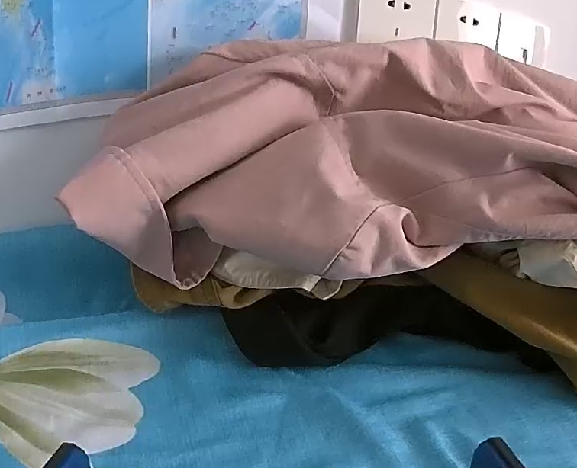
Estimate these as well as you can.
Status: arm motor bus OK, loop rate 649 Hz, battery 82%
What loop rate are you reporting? 649 Hz
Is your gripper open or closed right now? It looks open, with the two fingertips far apart at the bottom corners of the view.
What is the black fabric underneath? The other garments in the pile
Between point (251, 370) and the big pink garment @ (389, 161), how far is it? Answer in a sentence. I get 16.7 centimeters.
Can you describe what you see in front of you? A pile of crumpled clothes, with a dusty pink garment on top and tan, cream and black fabric below, lies on a blue floral cloth against a wall with sockets and a blue map-like poster.
Estimate the camera's range to the big pink garment @ (389, 161). Answer in a sentence. I'd estimate 29.2 centimeters.
